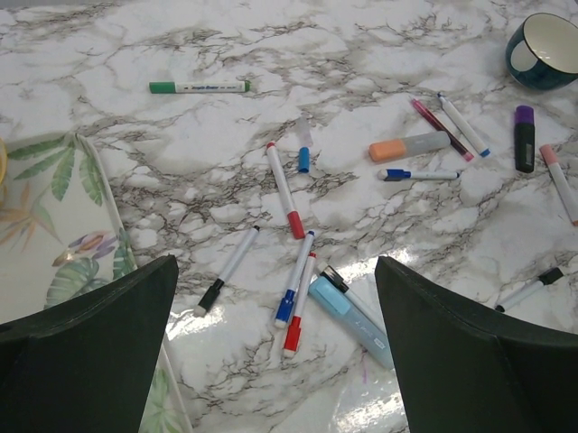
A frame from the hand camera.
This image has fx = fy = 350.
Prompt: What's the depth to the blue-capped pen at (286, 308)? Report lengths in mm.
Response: 361 mm

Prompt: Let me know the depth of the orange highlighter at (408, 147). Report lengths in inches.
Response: 17.8 in

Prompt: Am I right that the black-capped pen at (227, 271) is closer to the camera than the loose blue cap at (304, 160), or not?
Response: Yep

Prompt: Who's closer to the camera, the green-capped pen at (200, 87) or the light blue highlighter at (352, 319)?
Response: The light blue highlighter

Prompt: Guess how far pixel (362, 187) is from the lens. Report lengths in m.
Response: 0.439 m

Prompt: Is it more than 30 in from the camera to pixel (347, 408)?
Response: Nope

